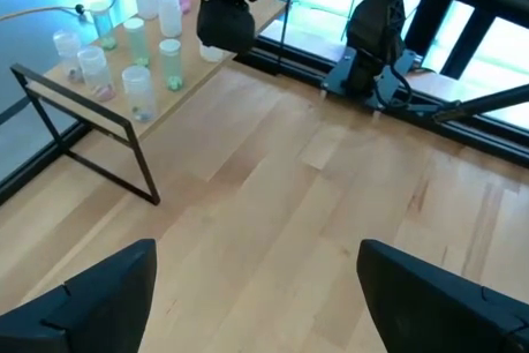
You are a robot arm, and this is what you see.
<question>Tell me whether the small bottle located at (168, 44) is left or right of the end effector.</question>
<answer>left</answer>
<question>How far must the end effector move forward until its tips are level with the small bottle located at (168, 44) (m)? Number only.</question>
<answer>0.400</answer>
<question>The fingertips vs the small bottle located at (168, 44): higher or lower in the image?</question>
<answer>lower</answer>
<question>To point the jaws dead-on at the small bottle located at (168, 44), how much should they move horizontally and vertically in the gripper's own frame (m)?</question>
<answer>0.078 to the left; 0.076 up</answer>
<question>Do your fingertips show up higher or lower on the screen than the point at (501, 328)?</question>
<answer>higher</answer>
